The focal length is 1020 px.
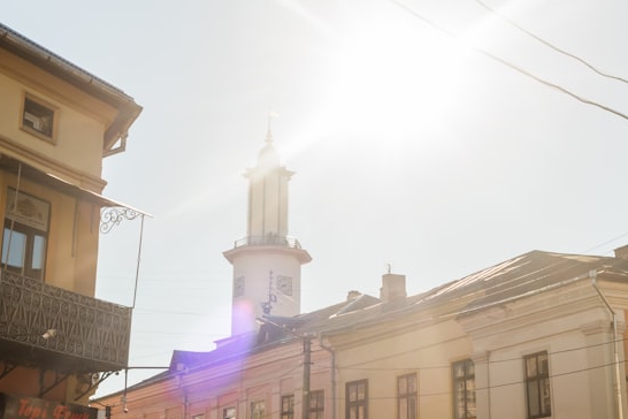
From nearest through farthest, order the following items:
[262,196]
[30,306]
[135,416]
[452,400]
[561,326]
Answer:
[30,306]
[561,326]
[452,400]
[135,416]
[262,196]

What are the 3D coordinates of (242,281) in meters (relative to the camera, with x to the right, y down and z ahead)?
(-4.11, 4.11, 58.77)

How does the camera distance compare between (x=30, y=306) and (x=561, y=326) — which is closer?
(x=30, y=306)

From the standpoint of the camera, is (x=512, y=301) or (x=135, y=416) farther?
(x=135, y=416)

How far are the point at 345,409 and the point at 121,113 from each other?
16011mm

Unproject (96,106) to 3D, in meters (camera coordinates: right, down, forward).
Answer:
(-4.41, -2.08, 20.69)

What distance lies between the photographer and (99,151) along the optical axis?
20850 millimetres

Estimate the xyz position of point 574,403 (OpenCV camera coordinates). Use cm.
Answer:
(598, 445, 2355)

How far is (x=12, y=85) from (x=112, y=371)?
5543mm

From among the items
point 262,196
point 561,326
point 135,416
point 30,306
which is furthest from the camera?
point 262,196

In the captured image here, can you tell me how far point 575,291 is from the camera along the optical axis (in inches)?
939

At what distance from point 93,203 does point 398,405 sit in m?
14.5

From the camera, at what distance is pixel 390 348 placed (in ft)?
105

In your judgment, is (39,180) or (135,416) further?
(135,416)

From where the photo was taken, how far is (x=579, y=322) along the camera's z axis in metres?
23.9

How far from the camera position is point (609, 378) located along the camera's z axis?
75.0 ft

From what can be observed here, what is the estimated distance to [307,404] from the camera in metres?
29.7

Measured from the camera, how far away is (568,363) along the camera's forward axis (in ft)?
78.8

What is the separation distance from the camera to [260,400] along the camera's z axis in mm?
39135

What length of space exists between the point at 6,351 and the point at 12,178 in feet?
10.7

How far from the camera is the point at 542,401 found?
2476 cm

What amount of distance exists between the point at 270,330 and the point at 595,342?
19.4 metres

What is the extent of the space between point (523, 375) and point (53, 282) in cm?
1216
